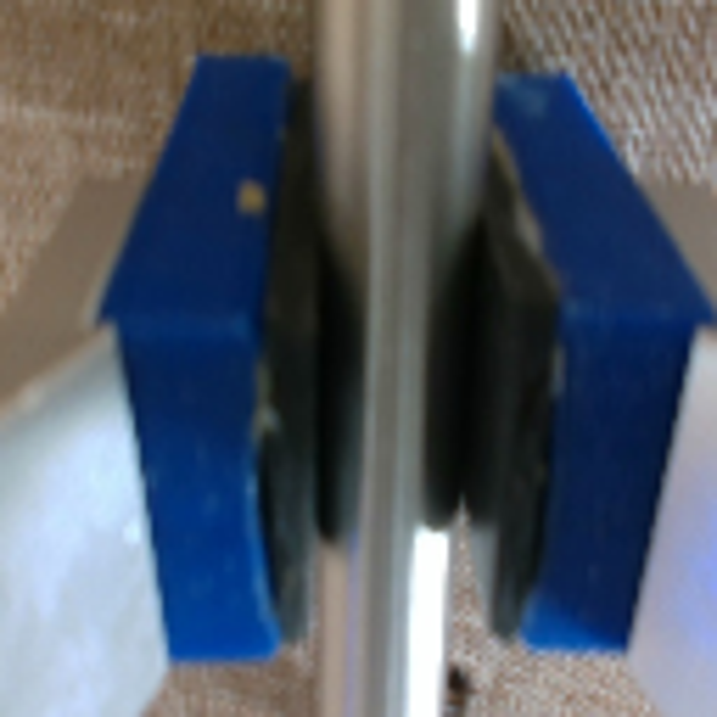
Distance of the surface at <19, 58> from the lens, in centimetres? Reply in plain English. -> The distance from the camera to the surface at <19, 58> is 19.5 cm.
